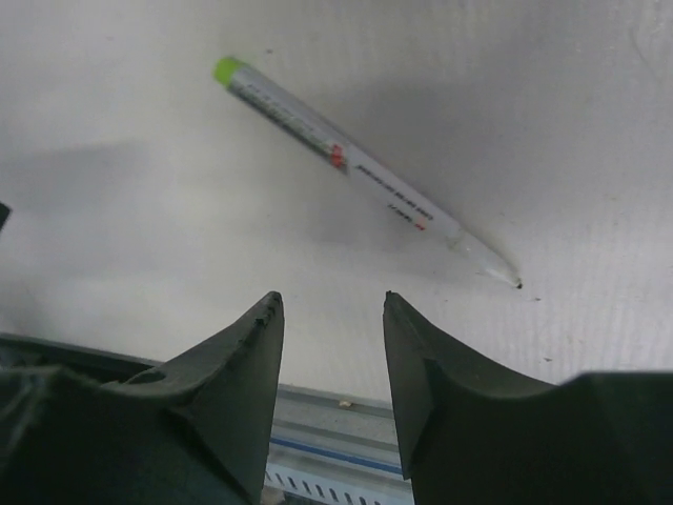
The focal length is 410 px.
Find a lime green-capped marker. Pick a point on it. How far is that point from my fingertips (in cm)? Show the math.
Where the fingertips would meet: at (334, 304), depth ≈ 14.9 cm
Lime green-capped marker: at (239, 78), depth ≈ 14.6 cm
Ahead = object depth − fingertip depth = 14.6 − 14.9 = -0.3 cm
Right of the fingertips ≈ -3.4 cm
Down from the fingertips ≈ -8.1 cm
Straight-line distance = √(ahead² + right² + down²) = √((-0.3)² + (-3.4)² + (-8.1)²) = 8.8 cm
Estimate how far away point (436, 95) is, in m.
0.125
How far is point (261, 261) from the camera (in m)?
0.189
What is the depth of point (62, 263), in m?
0.257
